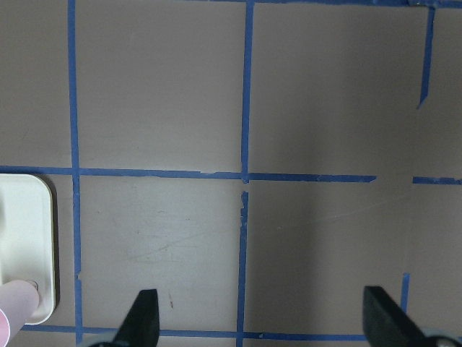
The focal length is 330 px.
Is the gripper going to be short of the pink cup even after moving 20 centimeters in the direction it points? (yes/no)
Yes.
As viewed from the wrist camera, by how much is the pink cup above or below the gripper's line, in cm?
Down: 13.8 centimeters.
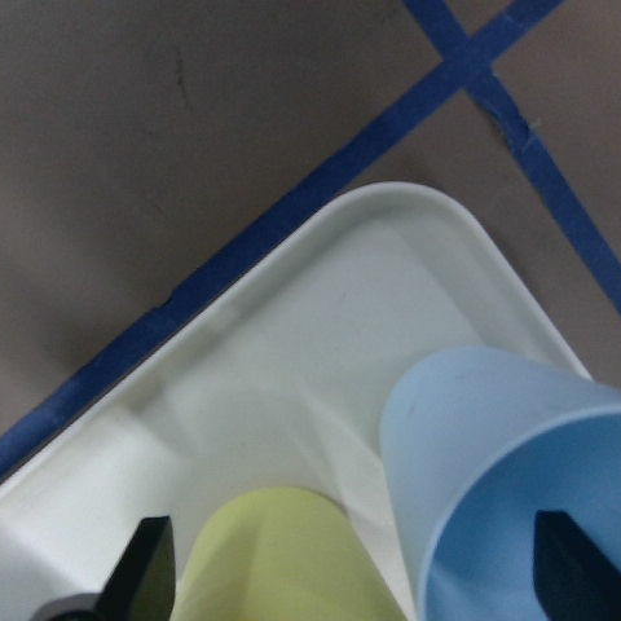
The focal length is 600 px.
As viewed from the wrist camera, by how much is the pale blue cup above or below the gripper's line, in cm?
Up: 3.6 centimeters.
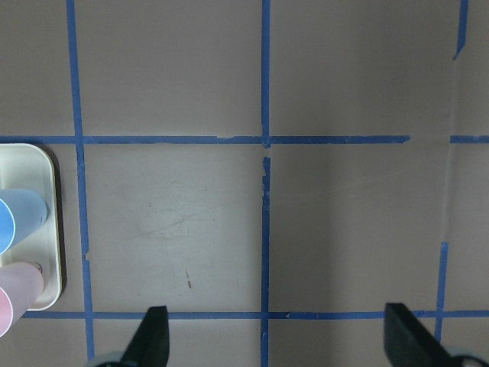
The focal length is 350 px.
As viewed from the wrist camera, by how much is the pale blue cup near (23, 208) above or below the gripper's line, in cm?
Up: 0.2 centimeters.
